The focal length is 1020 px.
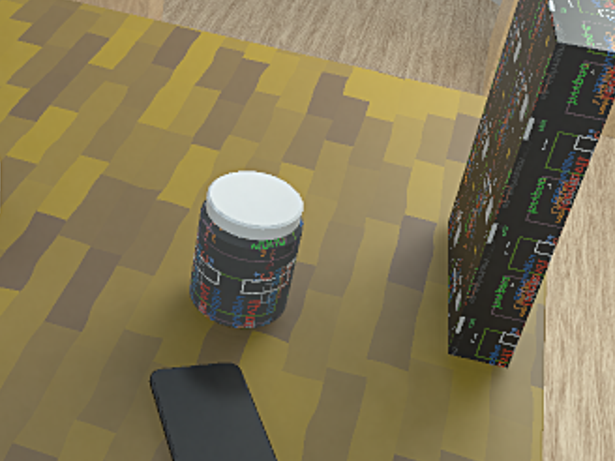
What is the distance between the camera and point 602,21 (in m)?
0.762

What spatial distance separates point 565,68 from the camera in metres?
0.732

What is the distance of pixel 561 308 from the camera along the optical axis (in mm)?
2398

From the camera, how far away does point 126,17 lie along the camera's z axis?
1297 mm

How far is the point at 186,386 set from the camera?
0.796 meters

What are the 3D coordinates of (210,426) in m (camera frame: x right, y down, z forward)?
(-0.073, 0.146, 0.770)

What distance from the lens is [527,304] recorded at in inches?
33.63

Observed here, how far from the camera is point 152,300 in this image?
0.878 m

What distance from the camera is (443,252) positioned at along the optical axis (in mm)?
1011

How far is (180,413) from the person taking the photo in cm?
77.4
